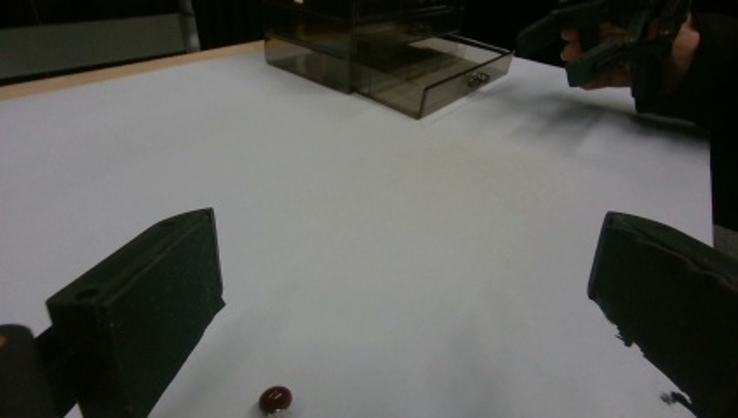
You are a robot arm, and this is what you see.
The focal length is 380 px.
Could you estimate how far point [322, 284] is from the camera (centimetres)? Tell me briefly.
From where the picture was taken, point [322, 284] is about 18.7 cm away.
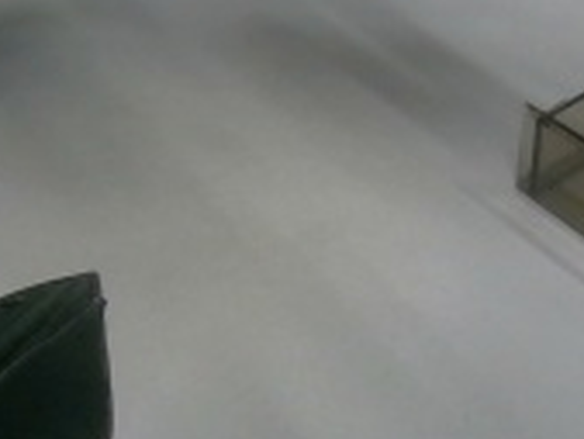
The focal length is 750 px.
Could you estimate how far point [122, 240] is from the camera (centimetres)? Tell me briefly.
From where the picture was taken, point [122, 240] is about 22.4 cm away.
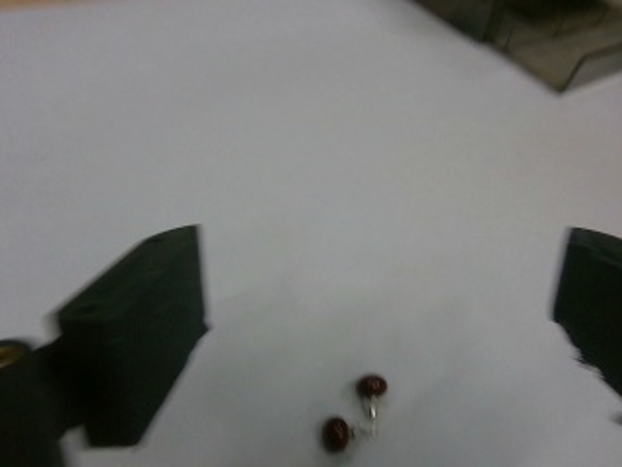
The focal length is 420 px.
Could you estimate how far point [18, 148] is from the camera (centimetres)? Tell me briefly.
From where the picture was taken, point [18, 148] is about 23.1 cm away.
